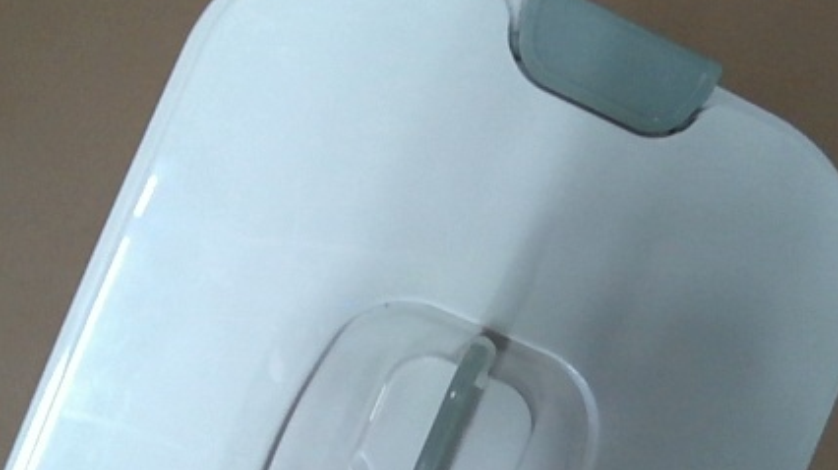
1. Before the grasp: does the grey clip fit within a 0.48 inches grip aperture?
Nope.
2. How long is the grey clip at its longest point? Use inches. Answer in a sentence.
I'd guess 2.5 inches.
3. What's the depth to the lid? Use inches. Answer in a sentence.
The lid sits about 9.6 inches away.
